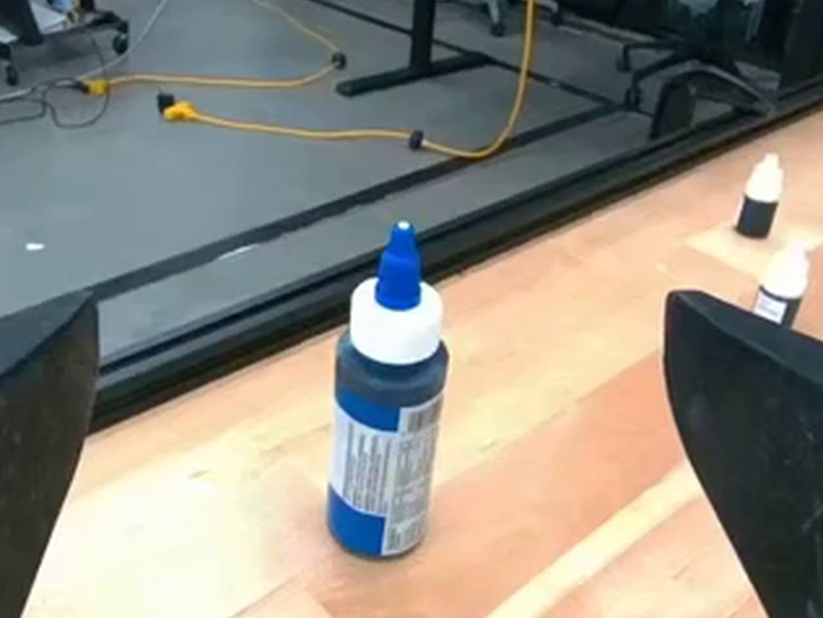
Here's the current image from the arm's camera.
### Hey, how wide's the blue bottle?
Somewhere near 32 mm.

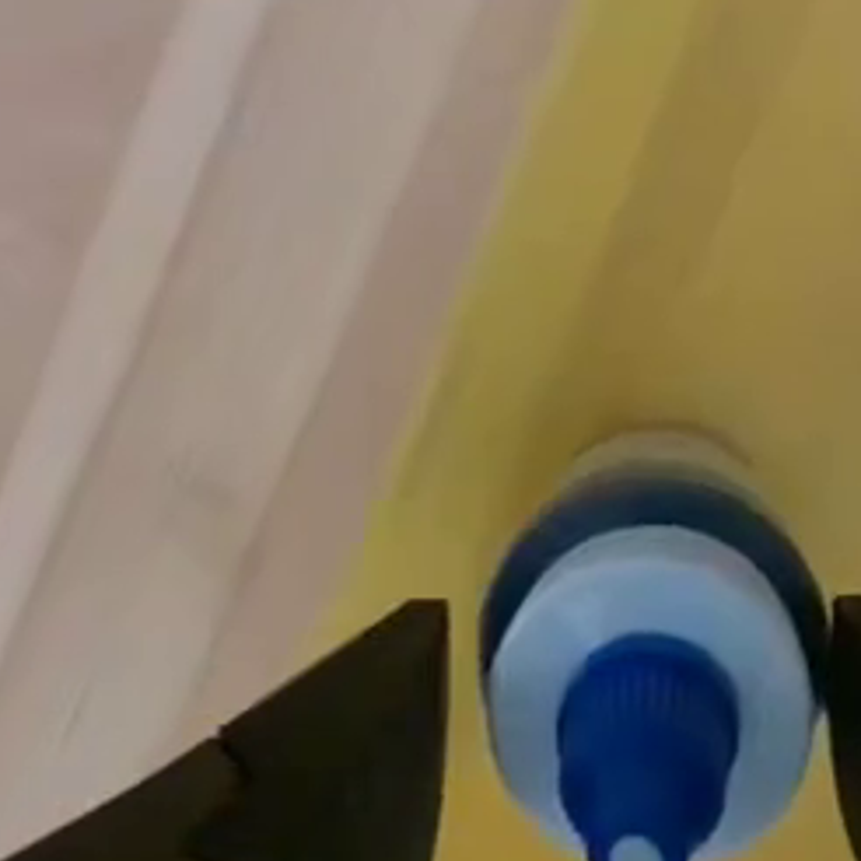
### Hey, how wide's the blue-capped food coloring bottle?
Somewhere near 34 mm.

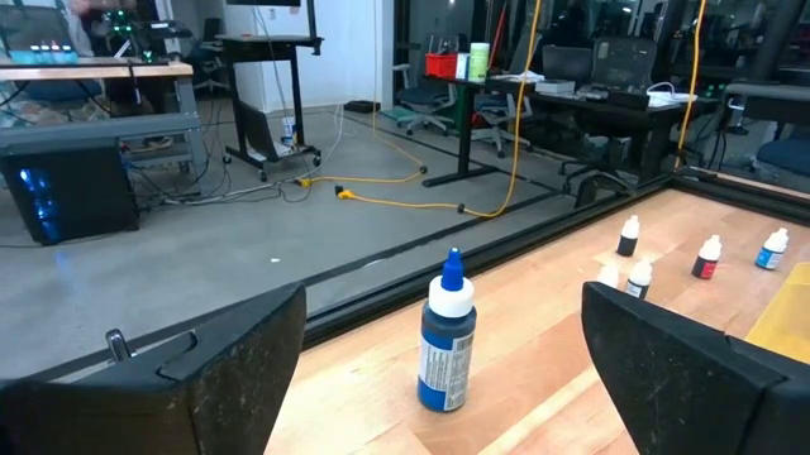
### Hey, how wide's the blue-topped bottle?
Somewhere near 32 mm.

